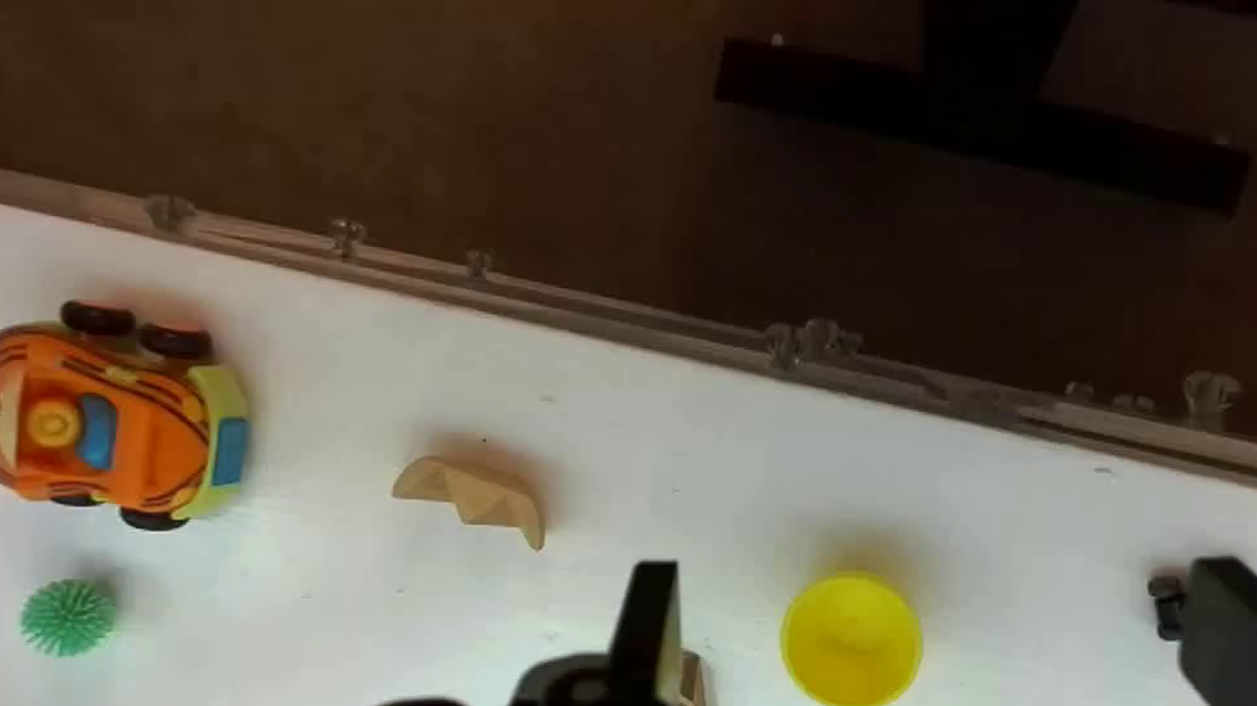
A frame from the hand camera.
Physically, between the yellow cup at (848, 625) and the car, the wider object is the car.
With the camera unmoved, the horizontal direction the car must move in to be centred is right.
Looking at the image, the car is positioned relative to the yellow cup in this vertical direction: up.
